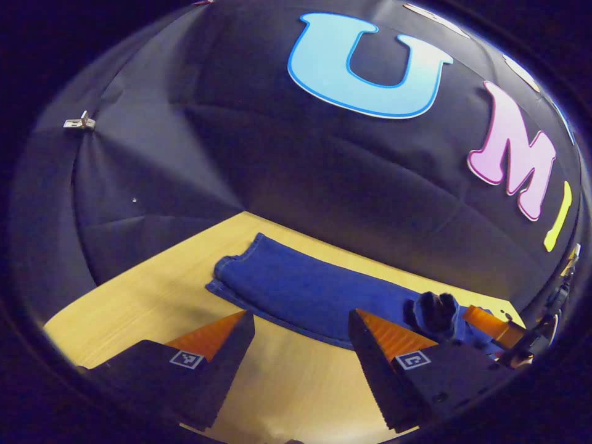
Give an estimate of the distance between point (314, 95) and the wooden table located at (155, 290). (in cm) No need to be exact. Digits only. -> 43
Please report how much more distance separates the camera from point (340, 229) than from the wooden table located at (155, 290). (in cm) No need to be exact. Digits only. -> 22
What depth would a depth sensor at the camera report for point (350, 209) (cm)? No need to be exact. Digits only. -> 38
How much is the distance from point (324, 93) to point (460, 147) (cm)? No need to be exact. Digits only. -> 27
So how far away from us is point (314, 95) in this picture (cm)? No need to be exact. Digits only. -> 28
Can you tell if point (395, 96) is closer to the camera than point (275, 164)? Reply YES or NO. -> YES
From the camera, how far is point (460, 147) (cm)? No need to be exact. Digits only. -> 24
